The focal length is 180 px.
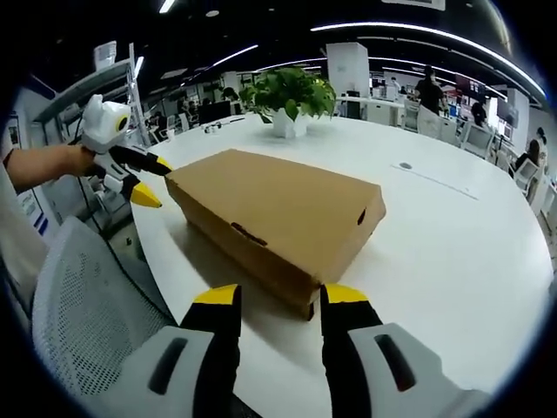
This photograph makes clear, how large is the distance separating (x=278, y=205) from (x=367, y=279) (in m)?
0.15

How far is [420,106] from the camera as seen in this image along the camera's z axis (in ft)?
5.45

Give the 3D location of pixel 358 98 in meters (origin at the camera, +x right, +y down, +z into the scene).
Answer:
(1.511, -2.059, 2.867)

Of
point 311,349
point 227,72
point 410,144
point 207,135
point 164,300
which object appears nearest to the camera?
point 311,349

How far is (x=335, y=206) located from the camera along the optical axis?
6.41 inches

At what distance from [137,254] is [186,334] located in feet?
5.79

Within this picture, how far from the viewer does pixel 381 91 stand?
3852 mm

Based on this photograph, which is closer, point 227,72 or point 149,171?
point 149,171

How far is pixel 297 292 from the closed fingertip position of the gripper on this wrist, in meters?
0.01

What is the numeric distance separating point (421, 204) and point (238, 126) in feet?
3.53

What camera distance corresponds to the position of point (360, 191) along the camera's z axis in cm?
18.2

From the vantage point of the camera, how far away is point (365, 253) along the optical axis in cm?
22.9

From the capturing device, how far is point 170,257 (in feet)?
0.85

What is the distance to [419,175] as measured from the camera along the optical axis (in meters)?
0.38

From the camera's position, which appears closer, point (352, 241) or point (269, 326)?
point (352, 241)

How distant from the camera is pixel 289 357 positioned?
136mm

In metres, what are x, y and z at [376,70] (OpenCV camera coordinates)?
(3.309, -4.641, 4.332)

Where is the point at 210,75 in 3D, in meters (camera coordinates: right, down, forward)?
(-2.456, -4.629, 4.964)

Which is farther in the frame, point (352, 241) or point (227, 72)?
point (227, 72)

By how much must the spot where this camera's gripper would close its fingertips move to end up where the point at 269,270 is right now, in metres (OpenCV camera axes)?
(-0.020, -0.003, 0.015)

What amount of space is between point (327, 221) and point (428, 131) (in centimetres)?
280.2

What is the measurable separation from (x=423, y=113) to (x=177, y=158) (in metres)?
2.80

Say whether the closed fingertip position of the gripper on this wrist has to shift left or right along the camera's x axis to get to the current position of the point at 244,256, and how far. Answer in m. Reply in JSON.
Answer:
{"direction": "left", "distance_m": 0.044}

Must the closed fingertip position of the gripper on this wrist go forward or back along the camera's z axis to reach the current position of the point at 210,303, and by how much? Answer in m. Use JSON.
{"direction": "back", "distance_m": 0.048}

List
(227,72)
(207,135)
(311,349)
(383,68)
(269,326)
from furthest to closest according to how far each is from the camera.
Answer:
(227,72) → (383,68) → (207,135) → (269,326) → (311,349)

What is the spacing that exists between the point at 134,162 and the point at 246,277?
26.4 centimetres

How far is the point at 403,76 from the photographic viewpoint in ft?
12.70
